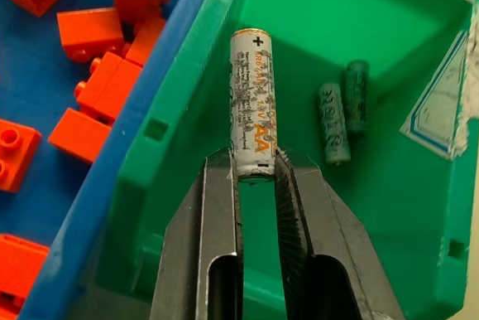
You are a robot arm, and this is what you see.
Can the hand, opened 2.5 centimeters, get around the silver battery at pixel column 252, row 94? -> yes
